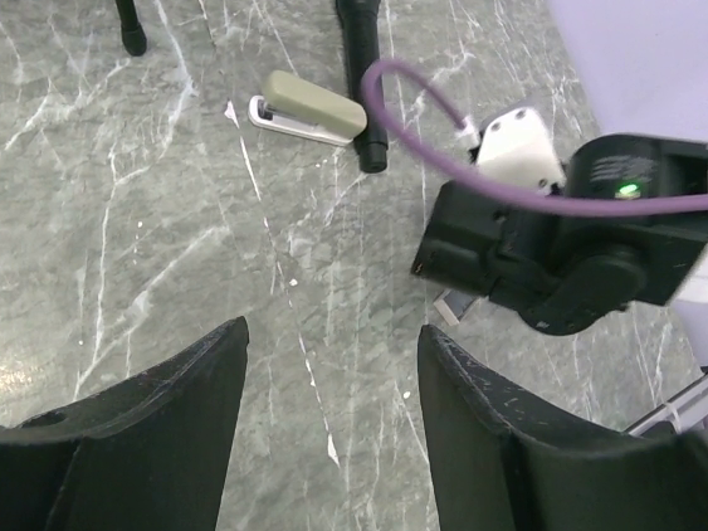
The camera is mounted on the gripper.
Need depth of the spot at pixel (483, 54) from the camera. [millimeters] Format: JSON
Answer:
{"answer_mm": 666}
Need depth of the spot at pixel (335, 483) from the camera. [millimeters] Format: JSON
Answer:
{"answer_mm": 380}
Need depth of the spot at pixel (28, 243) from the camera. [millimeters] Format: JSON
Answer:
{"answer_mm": 326}
